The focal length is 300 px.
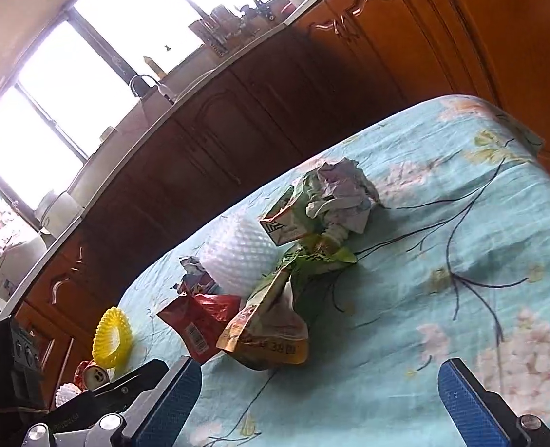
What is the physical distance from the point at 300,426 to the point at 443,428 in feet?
0.271

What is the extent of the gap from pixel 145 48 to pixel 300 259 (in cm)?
195.5

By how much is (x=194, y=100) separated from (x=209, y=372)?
1.275 meters

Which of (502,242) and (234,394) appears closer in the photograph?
(502,242)

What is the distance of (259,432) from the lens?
15.4 cm

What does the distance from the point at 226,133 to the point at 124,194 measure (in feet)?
1.883

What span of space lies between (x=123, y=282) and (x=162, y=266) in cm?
99.1

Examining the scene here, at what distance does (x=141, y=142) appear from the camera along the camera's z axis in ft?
4.210

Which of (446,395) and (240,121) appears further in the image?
(240,121)

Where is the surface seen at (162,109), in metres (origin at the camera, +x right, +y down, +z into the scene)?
(-0.668, -0.687, 1.595)

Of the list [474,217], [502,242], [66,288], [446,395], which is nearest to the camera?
[446,395]

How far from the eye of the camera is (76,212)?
1386 millimetres

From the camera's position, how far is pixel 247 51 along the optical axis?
1.204m

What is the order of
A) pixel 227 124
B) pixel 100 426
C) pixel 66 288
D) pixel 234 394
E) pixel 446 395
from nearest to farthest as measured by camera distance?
pixel 100 426, pixel 446 395, pixel 234 394, pixel 66 288, pixel 227 124

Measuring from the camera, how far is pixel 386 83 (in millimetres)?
958

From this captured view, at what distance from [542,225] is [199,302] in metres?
0.249

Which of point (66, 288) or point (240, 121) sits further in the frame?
point (240, 121)

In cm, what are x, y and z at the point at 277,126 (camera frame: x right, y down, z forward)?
(0.2, -46.0, 137.5)

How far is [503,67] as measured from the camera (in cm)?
45.9

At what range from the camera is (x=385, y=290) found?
17.1 cm

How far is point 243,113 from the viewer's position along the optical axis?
132.0 cm

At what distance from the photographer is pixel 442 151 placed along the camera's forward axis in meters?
0.228

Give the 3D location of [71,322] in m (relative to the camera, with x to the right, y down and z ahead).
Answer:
(-0.745, 0.307, 0.850)
